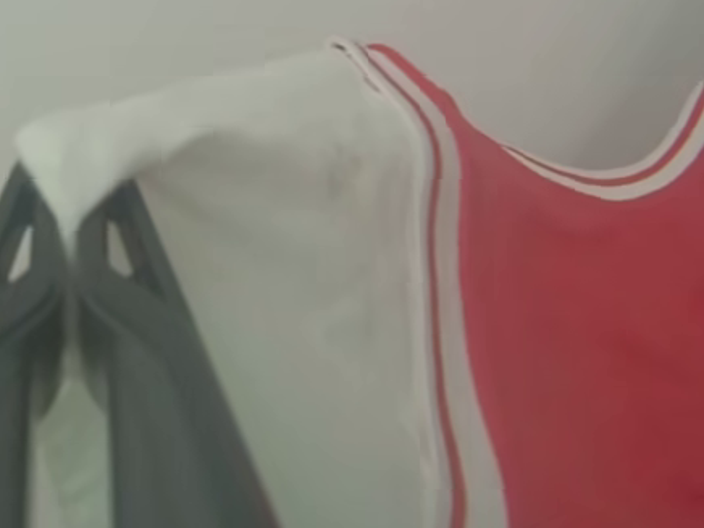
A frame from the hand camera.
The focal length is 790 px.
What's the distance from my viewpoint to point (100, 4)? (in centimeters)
27.4 cm.
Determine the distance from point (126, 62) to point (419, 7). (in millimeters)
137 mm.
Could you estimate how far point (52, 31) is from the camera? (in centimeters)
26.8 cm.
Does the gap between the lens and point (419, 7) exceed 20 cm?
Yes.
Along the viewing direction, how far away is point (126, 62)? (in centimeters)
28.5 cm.
